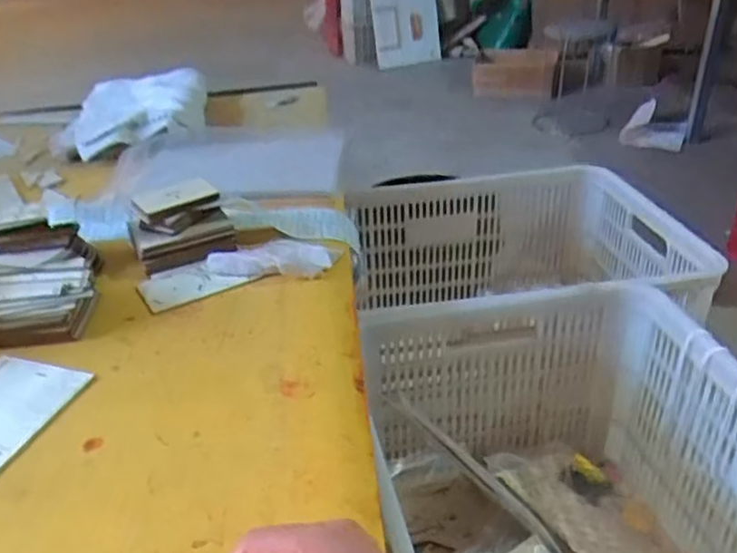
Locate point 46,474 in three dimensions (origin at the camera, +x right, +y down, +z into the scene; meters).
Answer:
(-0.264, 0.162, 0.533)

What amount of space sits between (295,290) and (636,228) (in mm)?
704

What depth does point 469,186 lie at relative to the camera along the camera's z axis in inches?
52.46

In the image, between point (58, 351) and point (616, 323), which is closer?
point (58, 351)

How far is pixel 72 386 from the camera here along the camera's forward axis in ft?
2.05

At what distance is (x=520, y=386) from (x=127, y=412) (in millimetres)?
597

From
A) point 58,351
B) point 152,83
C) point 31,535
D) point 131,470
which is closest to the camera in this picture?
point 31,535

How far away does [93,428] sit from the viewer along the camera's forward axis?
1.897ft

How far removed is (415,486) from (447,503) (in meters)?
0.05

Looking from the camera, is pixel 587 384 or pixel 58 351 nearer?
pixel 58 351

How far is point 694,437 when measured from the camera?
2.734ft

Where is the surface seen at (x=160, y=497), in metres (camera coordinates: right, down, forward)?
(-0.161, 0.171, 0.510)

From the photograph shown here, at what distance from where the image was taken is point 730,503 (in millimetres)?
791

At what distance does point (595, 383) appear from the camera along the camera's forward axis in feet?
3.29

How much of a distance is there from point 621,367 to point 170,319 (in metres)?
0.64

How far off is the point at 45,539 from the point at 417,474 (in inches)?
22.66

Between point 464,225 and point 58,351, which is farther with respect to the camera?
point 464,225

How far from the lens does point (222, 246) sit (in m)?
0.85

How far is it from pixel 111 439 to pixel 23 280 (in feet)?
0.85

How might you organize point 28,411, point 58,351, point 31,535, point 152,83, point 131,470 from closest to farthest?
point 31,535 → point 131,470 → point 28,411 → point 58,351 → point 152,83

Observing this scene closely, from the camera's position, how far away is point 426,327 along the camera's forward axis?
926 mm

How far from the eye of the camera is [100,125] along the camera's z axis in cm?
124.6

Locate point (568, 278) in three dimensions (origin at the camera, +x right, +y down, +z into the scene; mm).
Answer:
(418, 5, 1431)
